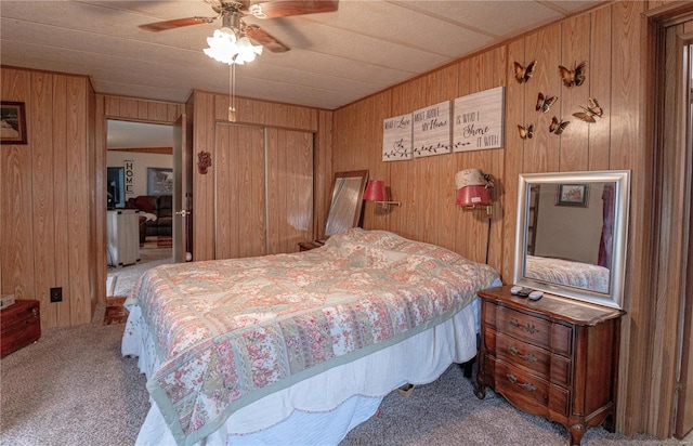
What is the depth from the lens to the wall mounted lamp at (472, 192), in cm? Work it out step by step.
Edges: (474, 168), (474, 209)
Physical size across the view ≈ 28.8 cm
Apparent size = 209 - 168 = 41 px
Focal length ≈ 370 px
Distance from the camera = focal length · physical size / apparent size = 370 · 28.8 / 41 = 259.9 cm
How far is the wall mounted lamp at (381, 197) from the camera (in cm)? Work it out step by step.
Edges: (364, 190), (401, 204)
Physical size across the view ≈ 37.1 cm
Apparent size = √((401 - 364)² + (204 - 190)²) = 40 px
Distance from the camera = focal length · physical size / apparent size = 370 · 37.1 / 40 = 343.2 cm
